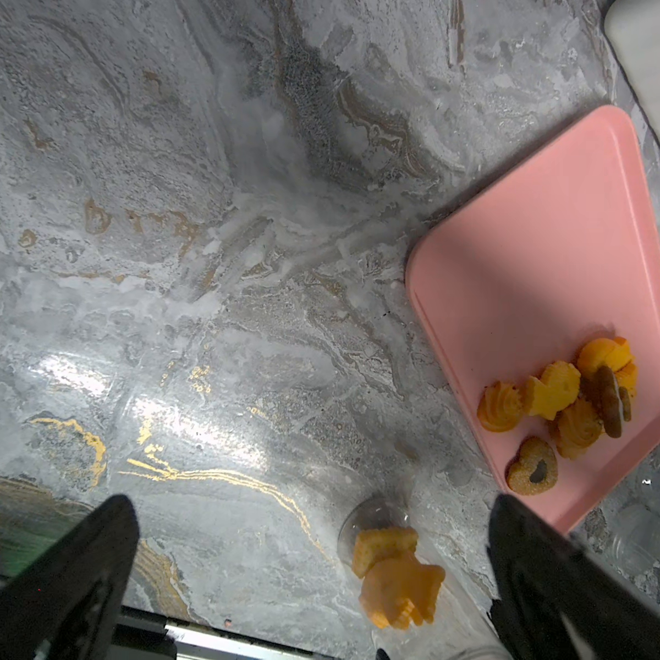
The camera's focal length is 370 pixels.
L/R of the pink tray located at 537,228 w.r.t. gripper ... right
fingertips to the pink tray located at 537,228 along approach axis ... 21.6 centimeters
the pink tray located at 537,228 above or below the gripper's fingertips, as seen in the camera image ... above
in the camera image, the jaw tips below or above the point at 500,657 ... above
